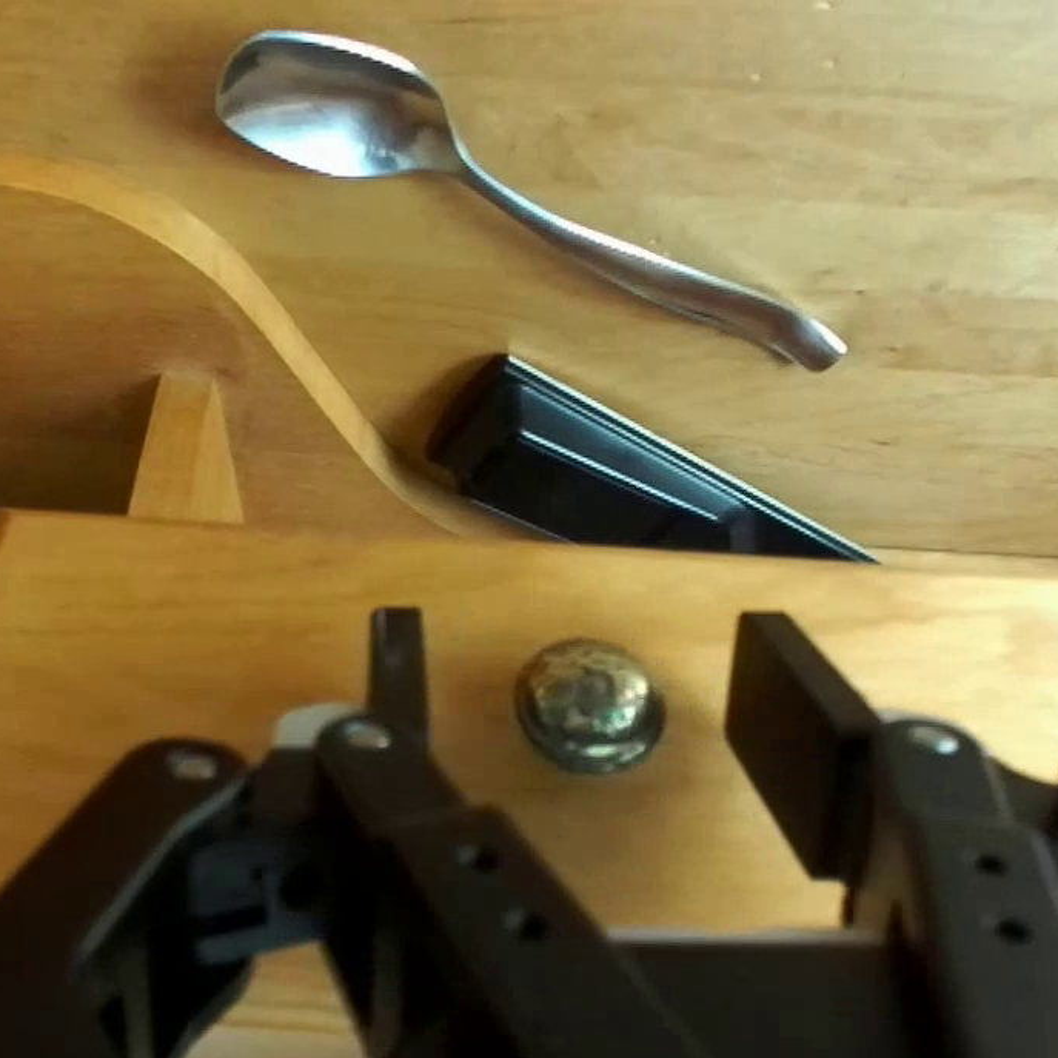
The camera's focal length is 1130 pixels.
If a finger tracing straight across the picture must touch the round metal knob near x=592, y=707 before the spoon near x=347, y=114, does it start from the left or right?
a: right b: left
a
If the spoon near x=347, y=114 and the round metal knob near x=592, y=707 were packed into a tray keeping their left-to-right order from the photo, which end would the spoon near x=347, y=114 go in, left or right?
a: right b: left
b
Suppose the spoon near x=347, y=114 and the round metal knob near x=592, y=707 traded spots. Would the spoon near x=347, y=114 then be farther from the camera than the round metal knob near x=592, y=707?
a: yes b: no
b
